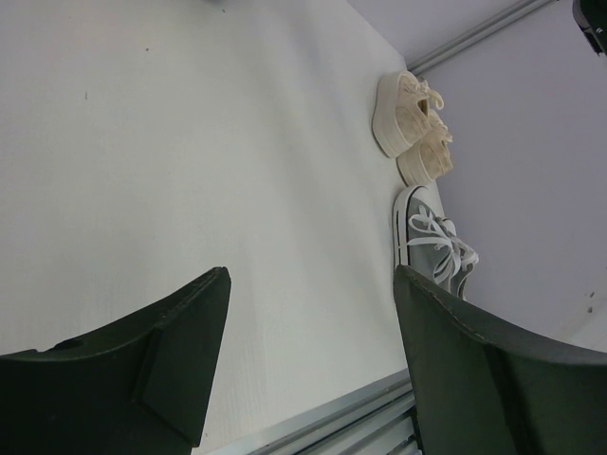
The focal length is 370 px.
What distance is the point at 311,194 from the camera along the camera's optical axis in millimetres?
465

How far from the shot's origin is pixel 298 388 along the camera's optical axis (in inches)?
14.20

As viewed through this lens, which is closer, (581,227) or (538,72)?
(581,227)

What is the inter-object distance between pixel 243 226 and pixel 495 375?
0.314 m

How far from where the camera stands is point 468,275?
61.8 centimetres

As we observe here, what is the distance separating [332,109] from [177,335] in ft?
1.720

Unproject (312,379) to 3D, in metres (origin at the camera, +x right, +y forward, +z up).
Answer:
(0.004, 0.379, -0.156)

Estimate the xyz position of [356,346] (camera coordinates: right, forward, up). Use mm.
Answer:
(58, 452, -145)

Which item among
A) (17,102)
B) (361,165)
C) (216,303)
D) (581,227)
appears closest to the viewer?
(216,303)

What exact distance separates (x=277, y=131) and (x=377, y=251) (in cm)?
23.3

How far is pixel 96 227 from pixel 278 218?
18.9 cm

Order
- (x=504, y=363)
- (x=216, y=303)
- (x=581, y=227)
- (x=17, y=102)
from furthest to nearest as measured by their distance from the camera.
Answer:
(x=581, y=227) > (x=17, y=102) > (x=216, y=303) > (x=504, y=363)

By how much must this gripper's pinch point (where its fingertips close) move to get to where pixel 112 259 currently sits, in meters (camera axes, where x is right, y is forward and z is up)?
(-0.139, 0.111, -0.003)

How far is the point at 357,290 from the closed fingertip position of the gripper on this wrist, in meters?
0.347

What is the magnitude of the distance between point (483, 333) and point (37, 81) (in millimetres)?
311

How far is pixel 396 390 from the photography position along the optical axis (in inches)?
19.57

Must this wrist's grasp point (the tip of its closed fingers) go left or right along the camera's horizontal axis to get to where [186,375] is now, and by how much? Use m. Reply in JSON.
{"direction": "left", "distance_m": 0.034}

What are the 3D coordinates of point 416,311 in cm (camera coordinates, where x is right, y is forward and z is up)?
(3.4, 11.7, -2.6)

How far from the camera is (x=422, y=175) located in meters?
0.695

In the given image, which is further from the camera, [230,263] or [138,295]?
[230,263]

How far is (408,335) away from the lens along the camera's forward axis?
127 mm

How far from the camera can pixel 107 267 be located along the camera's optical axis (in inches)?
10.10

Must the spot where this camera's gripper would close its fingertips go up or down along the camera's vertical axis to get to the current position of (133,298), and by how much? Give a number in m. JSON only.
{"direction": "down", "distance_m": 0.031}

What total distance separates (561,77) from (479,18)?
23.0 cm

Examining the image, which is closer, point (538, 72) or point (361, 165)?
point (361, 165)

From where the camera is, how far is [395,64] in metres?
0.881

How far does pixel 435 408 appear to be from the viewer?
0.099 m
